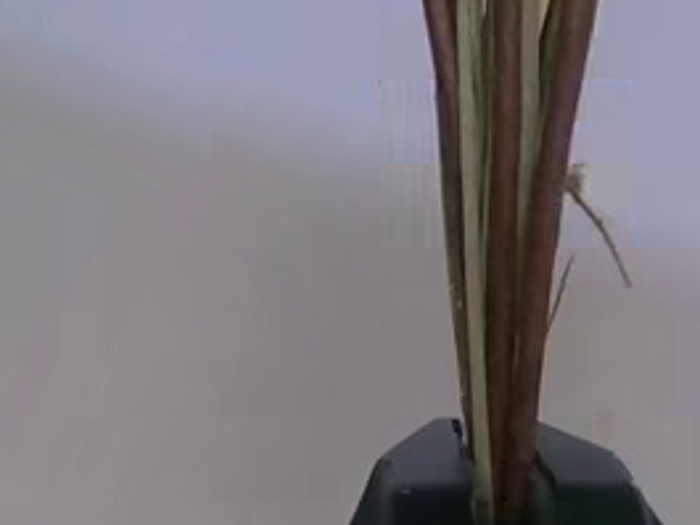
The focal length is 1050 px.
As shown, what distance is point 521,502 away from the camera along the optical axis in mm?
80

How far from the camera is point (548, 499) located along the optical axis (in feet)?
0.249

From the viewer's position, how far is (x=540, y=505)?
0.250 feet

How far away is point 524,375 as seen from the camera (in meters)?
0.080
